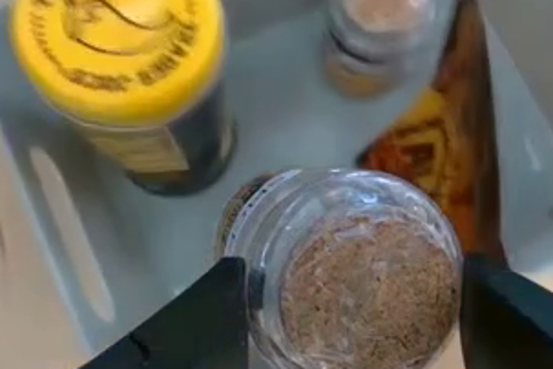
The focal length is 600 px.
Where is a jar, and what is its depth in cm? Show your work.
Pixel: (380, 10)
Opposite edges: (329, 21), (429, 29)
Apparent size = sqrt((429 - 329)**2 + (29 - 21)**2) = 100 px
Physical size ~ 3.4 cm
Distance from the camera = focal length * physical size / apparent size = 600 * 3.4 / 100 = 20.4 cm
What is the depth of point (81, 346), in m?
0.23
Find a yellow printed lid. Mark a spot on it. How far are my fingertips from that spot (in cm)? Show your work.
Where the fingertips would meet: pixel (365, 289), depth ~ 10.9 cm
Yellow printed lid: pixel (117, 19), depth ~ 13.8 cm
Forward = object depth - fingertip depth = 13.8 - 10.9 = 2.9 cm
Right of the fingertips ~ -5.4 cm
Down from the fingertips ~ -5.8 cm
Straight-line distance = sqrt(forward**2 + right**2 + down**2) = sqrt(2.9**2 + (-5.4)**2 + (-5.8)**2) = 8.4 cm
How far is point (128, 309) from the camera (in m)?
0.23
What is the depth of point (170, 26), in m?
0.14
